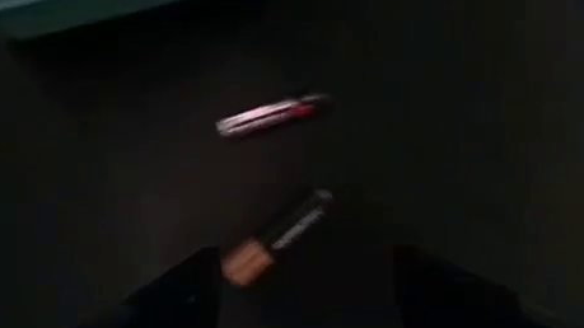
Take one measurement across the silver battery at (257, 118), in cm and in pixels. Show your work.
Real size ~ 5.0 cm
Edge pixels: (216, 131), (327, 98)
Size in pixels = sqrt((327 - 216)**2 + (131 - 98)**2) = 116 px
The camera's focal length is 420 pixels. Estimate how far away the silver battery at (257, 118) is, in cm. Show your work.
Depth = focal length * real size / size in pixels = 420 * 5.0 / 116 = 18.1 cm
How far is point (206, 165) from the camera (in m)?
0.181
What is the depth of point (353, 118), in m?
0.179
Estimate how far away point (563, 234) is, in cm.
16.8
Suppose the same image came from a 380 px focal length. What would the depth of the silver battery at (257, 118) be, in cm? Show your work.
Depth = focal length * real size / size in pixels = 380 * 5.0 / 116 = 16.4 cm
